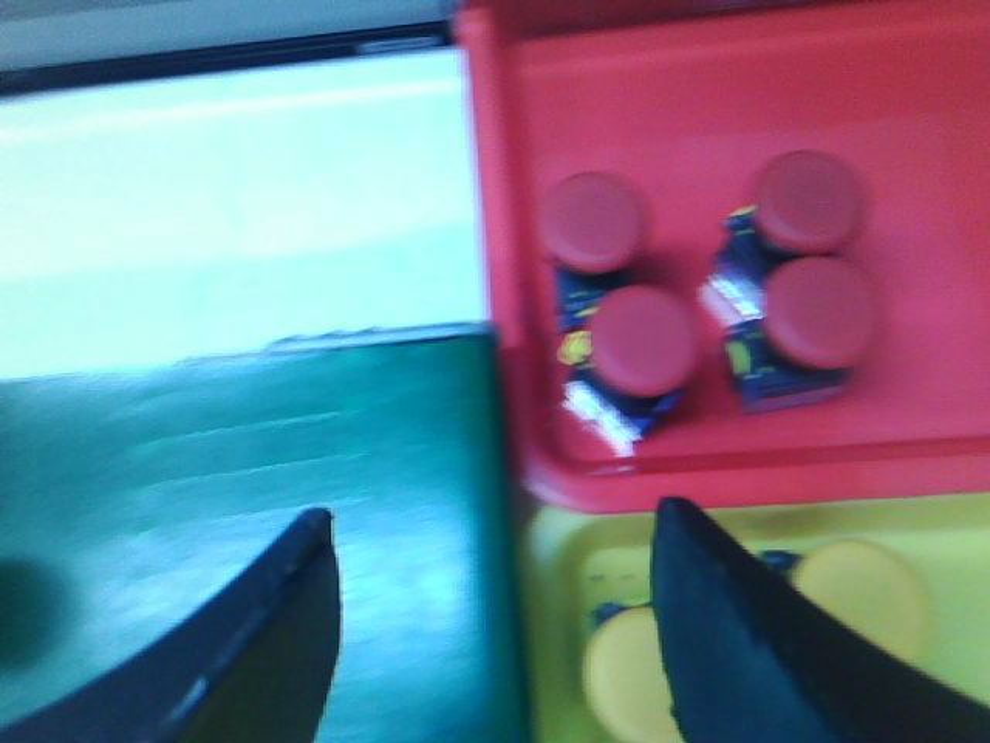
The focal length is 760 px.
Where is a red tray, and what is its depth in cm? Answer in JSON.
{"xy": [682, 104], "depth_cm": 35.9}
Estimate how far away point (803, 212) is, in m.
0.255
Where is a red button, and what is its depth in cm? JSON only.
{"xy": [644, 333], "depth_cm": 24.6}
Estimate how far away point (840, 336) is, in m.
0.242
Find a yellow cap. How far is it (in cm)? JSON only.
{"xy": [860, 581], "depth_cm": 22.1}
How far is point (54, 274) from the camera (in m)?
0.364
